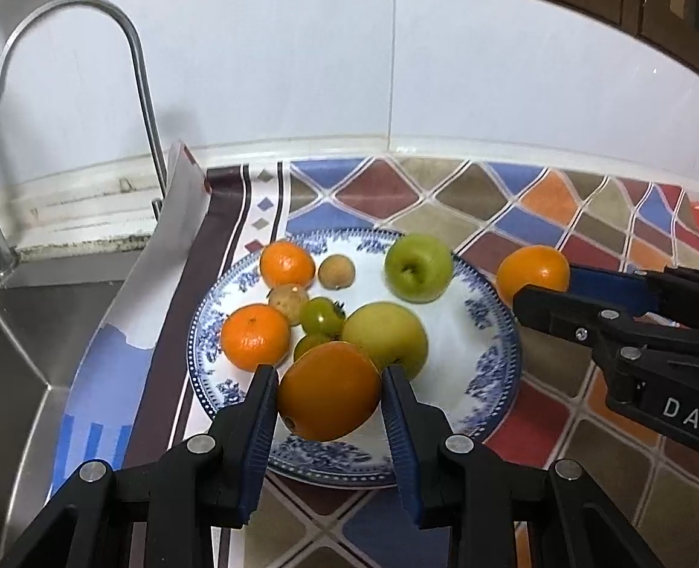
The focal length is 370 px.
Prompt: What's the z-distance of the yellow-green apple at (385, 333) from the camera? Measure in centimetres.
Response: Roughly 19.4 centimetres from the viewpoint.

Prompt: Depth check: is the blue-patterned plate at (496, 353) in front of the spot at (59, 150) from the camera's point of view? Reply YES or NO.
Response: YES

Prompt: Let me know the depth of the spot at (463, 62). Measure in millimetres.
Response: It's 331 millimetres away.

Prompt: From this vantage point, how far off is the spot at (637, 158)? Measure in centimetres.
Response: Close to 41.7 centimetres.

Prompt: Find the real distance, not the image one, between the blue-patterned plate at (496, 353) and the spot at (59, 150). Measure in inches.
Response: About 19.7 inches, straight-line.

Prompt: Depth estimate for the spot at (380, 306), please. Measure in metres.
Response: 0.205 metres, roughly.

